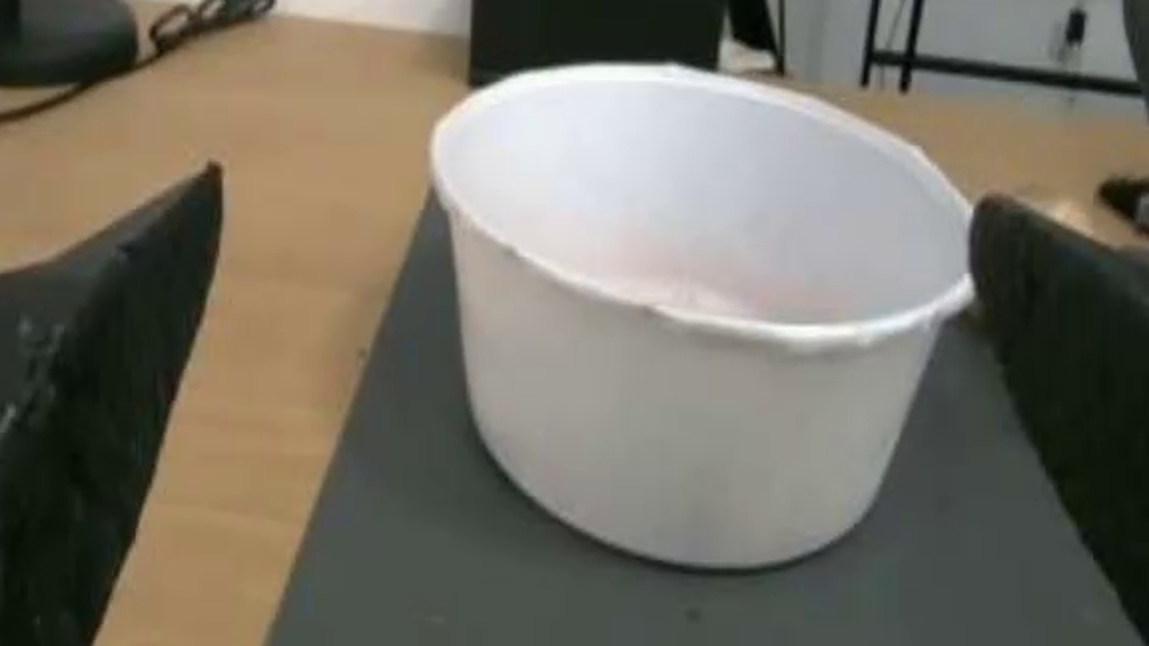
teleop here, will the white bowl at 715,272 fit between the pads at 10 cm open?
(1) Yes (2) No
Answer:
2
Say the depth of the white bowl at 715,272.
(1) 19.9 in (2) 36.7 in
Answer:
1
